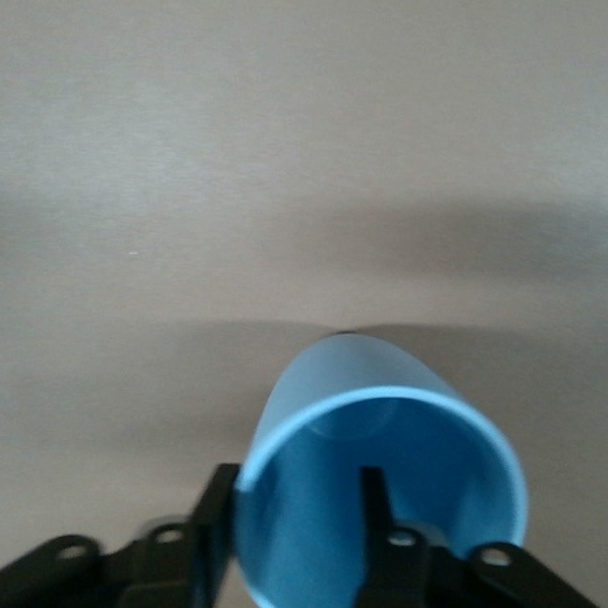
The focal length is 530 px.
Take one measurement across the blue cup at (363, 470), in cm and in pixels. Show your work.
True size ~ 7.2 cm
Endpoints: (235, 537), (477, 412)
Size in the image = sqrt((477 - 235)**2 + (537 - 412)**2) = 272 px
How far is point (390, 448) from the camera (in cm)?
22.9
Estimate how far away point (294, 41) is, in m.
0.21
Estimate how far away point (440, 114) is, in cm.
21.5
